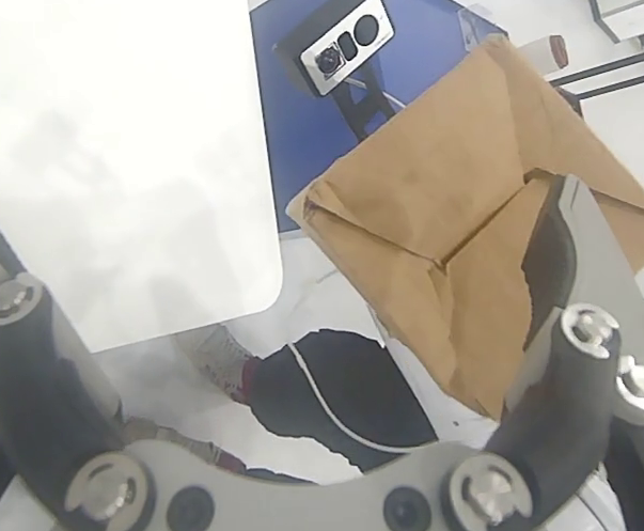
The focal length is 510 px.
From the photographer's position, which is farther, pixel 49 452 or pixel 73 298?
pixel 73 298

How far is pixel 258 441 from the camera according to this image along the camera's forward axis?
4.976 feet

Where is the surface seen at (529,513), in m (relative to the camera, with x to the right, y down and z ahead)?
(0.026, 0.031, 0.071)

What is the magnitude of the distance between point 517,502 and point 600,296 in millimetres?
47

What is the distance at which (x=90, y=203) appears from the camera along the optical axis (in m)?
0.53

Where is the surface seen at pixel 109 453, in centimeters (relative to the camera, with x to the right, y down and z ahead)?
(-2.6, 2.3, 6.7)

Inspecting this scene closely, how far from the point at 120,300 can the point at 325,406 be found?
18.33 inches

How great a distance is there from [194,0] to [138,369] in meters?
0.90

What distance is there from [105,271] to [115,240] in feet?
0.11

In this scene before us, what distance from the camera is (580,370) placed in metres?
0.09

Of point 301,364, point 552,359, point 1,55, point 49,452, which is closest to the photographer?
point 49,452

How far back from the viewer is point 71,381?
74 mm

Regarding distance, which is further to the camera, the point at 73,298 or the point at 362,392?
the point at 362,392

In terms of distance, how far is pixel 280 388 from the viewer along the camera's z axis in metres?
1.03

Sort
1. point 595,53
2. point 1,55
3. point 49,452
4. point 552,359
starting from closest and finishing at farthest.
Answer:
point 49,452 < point 552,359 < point 1,55 < point 595,53

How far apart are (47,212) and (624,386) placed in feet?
1.72

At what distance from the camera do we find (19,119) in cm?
47.4

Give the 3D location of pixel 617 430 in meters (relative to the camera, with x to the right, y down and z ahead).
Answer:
(0.047, 0.026, 0.087)

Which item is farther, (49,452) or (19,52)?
(19,52)

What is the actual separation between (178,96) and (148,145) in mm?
84

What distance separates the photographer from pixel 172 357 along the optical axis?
1.34 metres

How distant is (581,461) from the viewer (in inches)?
3.00

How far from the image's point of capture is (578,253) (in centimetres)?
10.6
